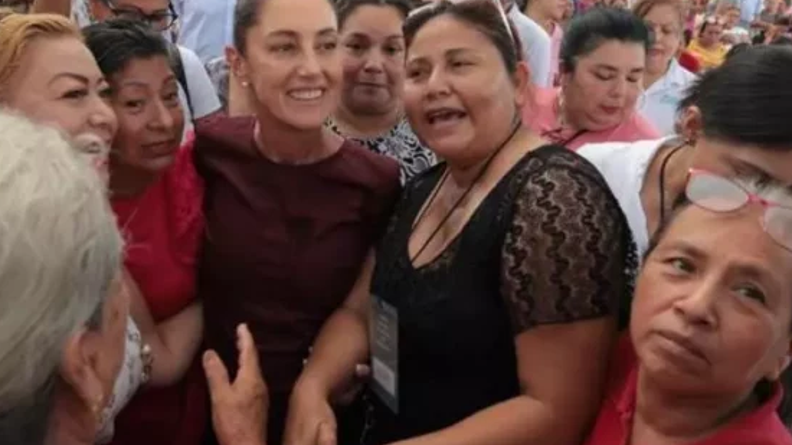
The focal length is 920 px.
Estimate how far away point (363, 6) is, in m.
1.93
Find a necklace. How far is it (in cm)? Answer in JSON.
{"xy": [458, 200], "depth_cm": 118.7}
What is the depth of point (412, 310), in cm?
112.1
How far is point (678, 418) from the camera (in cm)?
96.0
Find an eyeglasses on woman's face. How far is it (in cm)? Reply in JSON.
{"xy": [772, 212], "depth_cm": 95.5}
